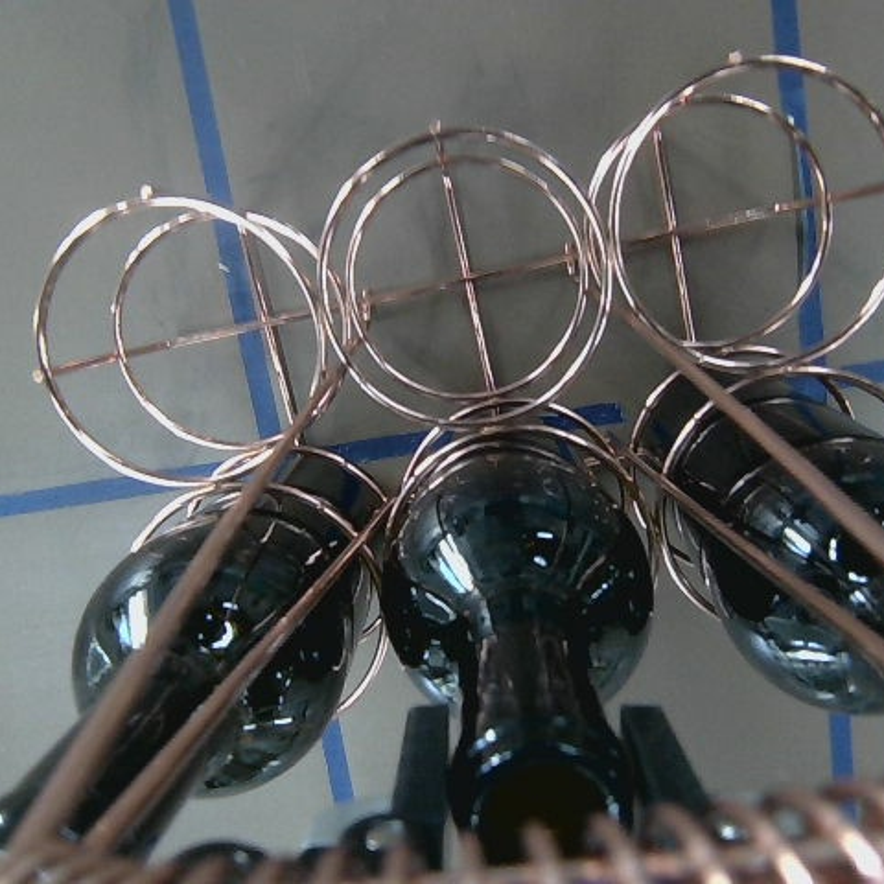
Is the robot's tool lined up with the bottle at pixel (516,597), allowing 0.04 m of error? Return a boolean.

True

Along the approach direction, how far must the gripper still advance to reach the bottle at pixel (516,597)? In m, please. A rough figure will do. Reply in plain English.

0.02 m from the fingertips.

